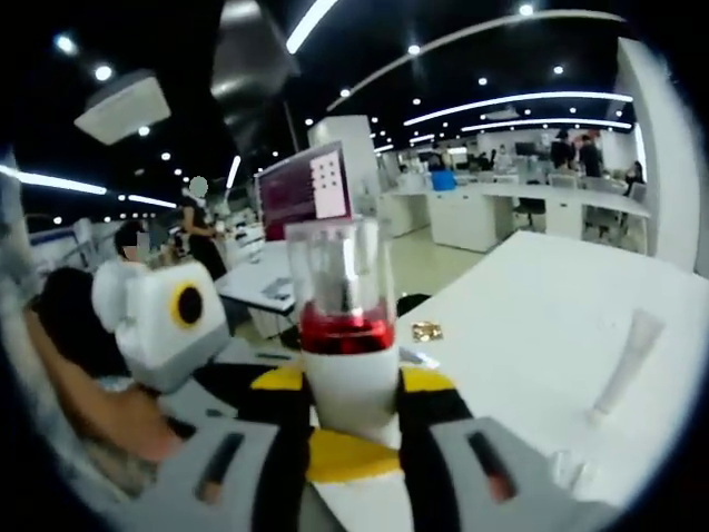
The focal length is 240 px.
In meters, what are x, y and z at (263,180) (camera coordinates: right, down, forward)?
(-0.274, -0.255, 0.629)

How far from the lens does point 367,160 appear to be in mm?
4412

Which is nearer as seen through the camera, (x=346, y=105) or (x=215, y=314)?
(x=215, y=314)

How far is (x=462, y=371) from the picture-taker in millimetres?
340

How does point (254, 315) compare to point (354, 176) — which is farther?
point (354, 176)

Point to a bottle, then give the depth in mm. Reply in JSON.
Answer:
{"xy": [346, 333], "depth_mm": 81}

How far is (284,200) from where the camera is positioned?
598mm

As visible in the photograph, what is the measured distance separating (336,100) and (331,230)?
4591mm

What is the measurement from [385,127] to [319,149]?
548.6cm

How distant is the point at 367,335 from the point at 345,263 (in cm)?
2.7

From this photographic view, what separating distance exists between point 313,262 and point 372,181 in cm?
419.0

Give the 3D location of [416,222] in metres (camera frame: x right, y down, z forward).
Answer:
(1.050, -0.741, 3.790)

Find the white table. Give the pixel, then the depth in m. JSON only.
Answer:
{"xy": [532, 322], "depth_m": 0.382}

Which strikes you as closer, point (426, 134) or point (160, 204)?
point (160, 204)

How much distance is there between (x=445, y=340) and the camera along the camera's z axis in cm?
42.6

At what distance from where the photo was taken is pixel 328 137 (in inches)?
159.75

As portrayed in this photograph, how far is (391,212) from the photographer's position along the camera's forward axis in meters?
3.628

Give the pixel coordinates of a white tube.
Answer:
(628,361)

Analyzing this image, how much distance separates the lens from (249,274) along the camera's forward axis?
0.512 metres

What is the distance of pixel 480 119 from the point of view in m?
4.284
